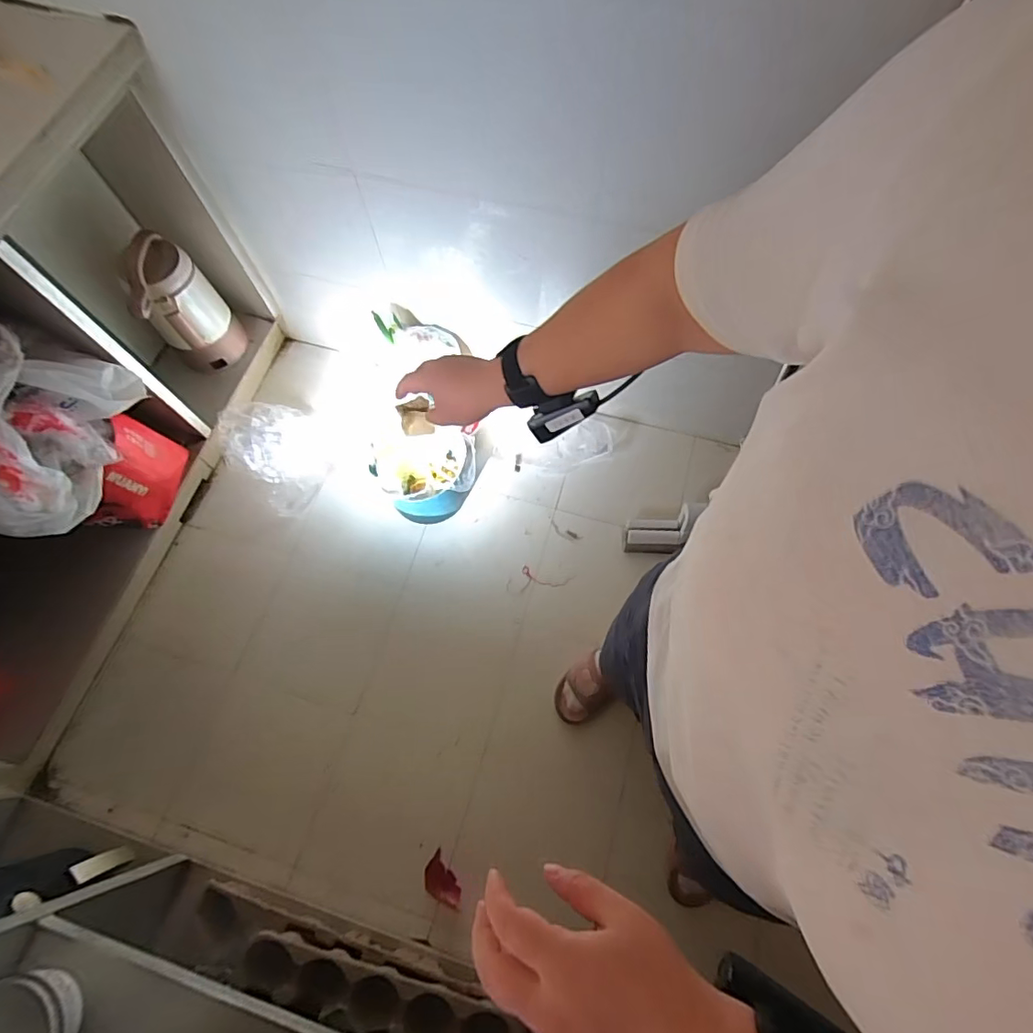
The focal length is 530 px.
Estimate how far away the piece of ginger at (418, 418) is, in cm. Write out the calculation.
Edges: (417, 395), (424, 434)
Physical size ~ 4.8 cm
Size in the image = sqrt((424 - 417)**2 + (434 - 395)**2) = 40 px
Distance = focal length * physical size / size in the image = 530 * 4.8 / 40 = 63.6 cm
